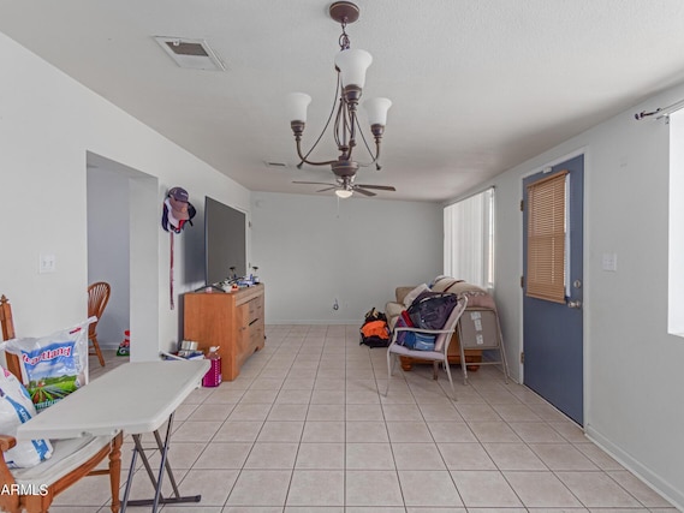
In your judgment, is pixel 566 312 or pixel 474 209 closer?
pixel 566 312

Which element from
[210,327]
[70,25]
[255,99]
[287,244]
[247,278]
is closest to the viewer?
[70,25]

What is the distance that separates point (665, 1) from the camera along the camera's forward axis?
1.37 m

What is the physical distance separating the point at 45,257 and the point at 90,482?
1306 mm

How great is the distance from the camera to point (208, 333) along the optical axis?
3.76 m

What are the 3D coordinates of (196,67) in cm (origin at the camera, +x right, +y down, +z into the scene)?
(-75, -98, 198)

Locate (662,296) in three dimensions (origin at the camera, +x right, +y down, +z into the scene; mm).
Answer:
(1817, 224, 2110)

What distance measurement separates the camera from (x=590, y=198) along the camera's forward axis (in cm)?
273

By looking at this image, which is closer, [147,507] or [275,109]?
[147,507]

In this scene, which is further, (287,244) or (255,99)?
(287,244)

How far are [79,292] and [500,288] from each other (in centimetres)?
391

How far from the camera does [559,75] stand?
6.40ft

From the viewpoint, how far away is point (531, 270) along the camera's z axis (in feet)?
11.6

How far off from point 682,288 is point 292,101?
2.32 metres

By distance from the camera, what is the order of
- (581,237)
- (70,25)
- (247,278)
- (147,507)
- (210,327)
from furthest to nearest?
(247,278) → (210,327) → (581,237) → (147,507) → (70,25)

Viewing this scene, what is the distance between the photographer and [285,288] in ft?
21.7

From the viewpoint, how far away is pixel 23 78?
189 centimetres

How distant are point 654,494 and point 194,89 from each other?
349cm

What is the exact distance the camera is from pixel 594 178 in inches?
106

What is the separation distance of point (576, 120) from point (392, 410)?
2596 mm

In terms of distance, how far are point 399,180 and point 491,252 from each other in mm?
1458

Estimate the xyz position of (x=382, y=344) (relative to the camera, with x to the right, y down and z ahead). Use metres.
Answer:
(0.57, 1.22, 5.27)

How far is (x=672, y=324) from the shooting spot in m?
2.07
